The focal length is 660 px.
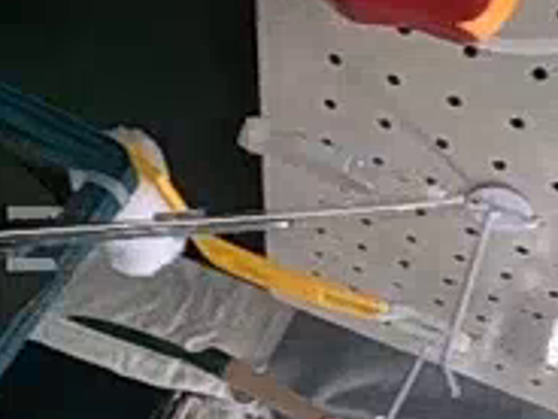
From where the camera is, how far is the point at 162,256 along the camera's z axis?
34.3 centimetres

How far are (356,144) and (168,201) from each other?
10.5 centimetres

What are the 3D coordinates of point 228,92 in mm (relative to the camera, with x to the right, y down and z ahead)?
(-28, -67, 387)

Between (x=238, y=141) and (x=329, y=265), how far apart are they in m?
0.11

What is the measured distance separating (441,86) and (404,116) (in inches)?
1.13

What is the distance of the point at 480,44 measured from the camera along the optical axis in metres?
0.16

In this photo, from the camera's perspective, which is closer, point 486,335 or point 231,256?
point 231,256

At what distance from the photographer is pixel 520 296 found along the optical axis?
1.248ft

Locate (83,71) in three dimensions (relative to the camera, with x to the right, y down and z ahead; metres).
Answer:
(-0.124, -0.088, 0.434)

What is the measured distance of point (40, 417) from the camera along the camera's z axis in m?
1.28

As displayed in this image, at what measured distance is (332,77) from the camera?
1.031ft

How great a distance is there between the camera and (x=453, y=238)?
1.203 feet

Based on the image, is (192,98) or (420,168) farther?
(192,98)

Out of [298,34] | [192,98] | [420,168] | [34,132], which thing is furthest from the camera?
[192,98]

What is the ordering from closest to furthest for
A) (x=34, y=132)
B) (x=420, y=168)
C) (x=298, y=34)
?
1. (x=34, y=132)
2. (x=298, y=34)
3. (x=420, y=168)

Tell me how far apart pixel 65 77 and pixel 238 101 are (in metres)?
0.14

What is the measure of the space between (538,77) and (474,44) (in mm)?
120

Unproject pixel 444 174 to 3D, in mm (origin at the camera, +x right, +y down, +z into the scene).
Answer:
(84, -17, 330)

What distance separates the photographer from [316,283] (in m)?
0.30

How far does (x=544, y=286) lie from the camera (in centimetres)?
36.3

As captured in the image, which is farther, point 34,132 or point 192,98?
point 192,98

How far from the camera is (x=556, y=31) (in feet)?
0.79
